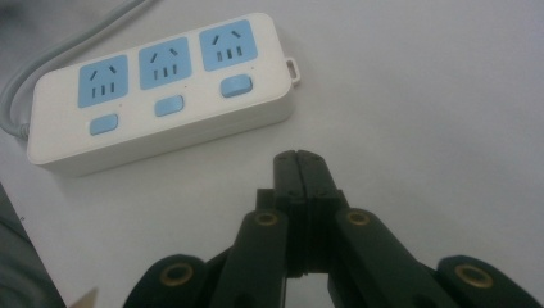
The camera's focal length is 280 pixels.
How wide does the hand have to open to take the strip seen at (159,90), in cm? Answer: 7.2
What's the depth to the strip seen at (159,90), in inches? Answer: 6.7
